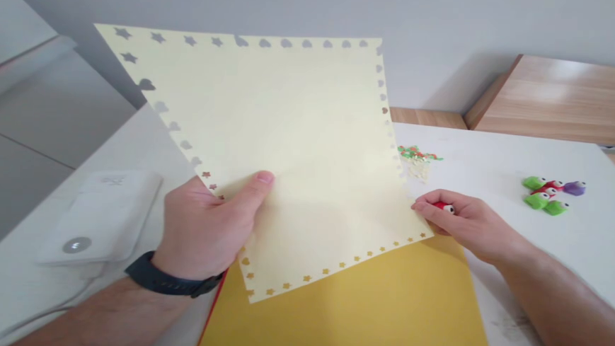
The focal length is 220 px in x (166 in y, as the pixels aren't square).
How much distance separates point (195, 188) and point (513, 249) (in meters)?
0.311

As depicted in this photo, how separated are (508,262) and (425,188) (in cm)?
18.7

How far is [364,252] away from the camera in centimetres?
22.6

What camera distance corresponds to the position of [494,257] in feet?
0.599

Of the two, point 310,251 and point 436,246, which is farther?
point 436,246

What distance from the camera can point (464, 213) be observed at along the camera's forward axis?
0.695 feet

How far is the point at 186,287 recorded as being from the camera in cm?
19.1

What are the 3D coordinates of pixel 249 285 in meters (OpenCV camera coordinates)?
(-0.051, 0.135, 0.207)

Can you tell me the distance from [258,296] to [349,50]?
31.5cm

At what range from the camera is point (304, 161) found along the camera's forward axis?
0.248m

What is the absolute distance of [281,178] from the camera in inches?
9.74

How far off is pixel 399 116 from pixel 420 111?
0.374ft

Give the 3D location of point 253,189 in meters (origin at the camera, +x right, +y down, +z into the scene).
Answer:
(-0.049, 0.022, 0.232)

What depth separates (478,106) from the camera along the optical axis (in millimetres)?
816

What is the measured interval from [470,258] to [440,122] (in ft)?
2.826

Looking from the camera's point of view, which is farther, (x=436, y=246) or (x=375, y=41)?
(x=436, y=246)

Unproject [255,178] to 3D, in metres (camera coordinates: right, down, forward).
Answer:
(-0.048, 0.009, 0.240)

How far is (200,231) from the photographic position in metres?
0.190

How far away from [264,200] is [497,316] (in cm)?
32.9

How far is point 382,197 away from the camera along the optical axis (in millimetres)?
249
